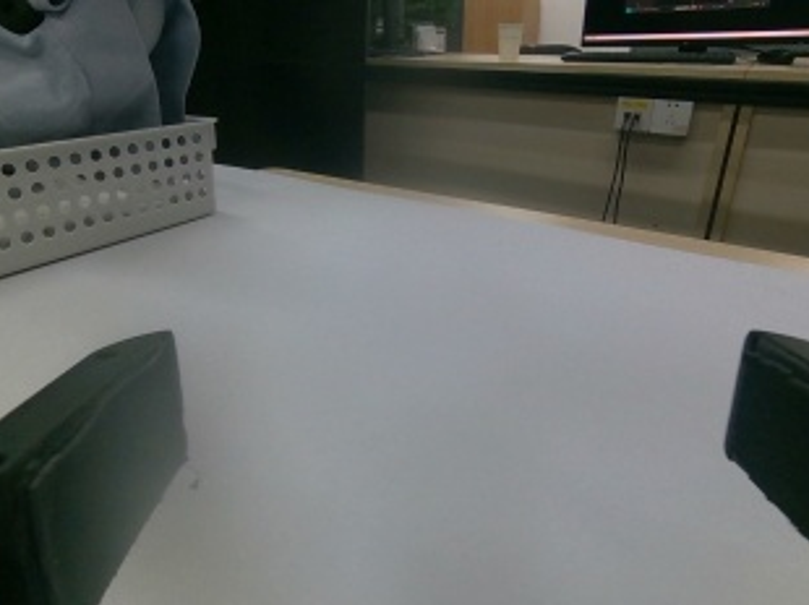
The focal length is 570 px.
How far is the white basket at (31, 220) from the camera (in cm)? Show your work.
Physical size: about 7.8 cm
Edge pixels: (21, 148), (38, 262)
Size in pixels = sqrt((38 - 21)^2 + (262 - 148)^2) = 115 px
Depth = focal length * physical size / size in pixels = 570 * 7.8 / 115 = 38.7 cm
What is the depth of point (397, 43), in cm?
201.1
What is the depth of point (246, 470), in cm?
21.9
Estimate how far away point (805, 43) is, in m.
1.411
